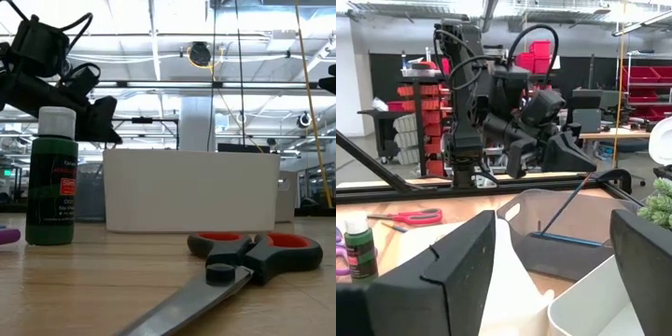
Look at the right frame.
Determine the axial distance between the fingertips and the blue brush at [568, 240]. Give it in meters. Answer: 0.339 m.
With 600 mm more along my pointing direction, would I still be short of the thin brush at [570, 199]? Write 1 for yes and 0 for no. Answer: 0
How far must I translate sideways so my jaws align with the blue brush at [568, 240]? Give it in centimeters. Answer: Right 6.7 cm.
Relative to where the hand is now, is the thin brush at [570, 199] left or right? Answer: Right.
